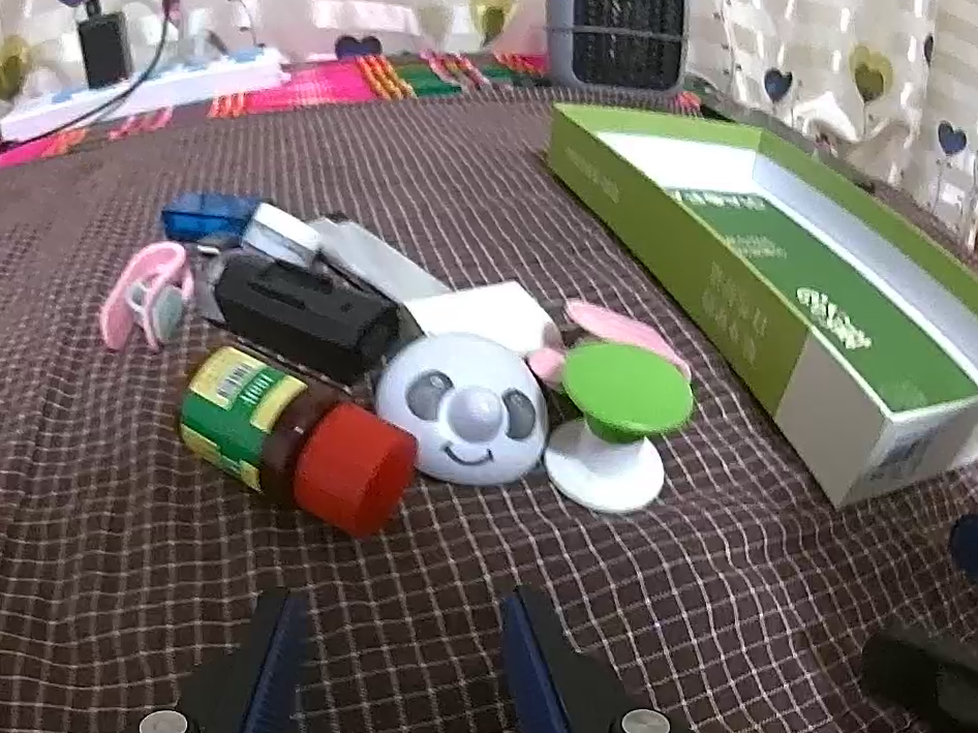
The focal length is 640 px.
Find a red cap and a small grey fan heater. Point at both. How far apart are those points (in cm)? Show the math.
Red cap: at (356, 467), depth ≈ 13.5 cm
Small grey fan heater: at (614, 1), depth ≈ 37.5 cm
Difference in the image plane ≈ 37.7 cm
Depth difference = 37.5 - 13.5 = 24.0 cm
Distance = √(difference in the image plane² + depth difference²) = √(37.7² + 24.0²) = 44.7 cm
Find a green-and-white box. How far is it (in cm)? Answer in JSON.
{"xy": [895, 369], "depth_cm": 19.1}
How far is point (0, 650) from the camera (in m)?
0.120
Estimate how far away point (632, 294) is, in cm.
22.1
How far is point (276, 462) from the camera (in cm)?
13.9
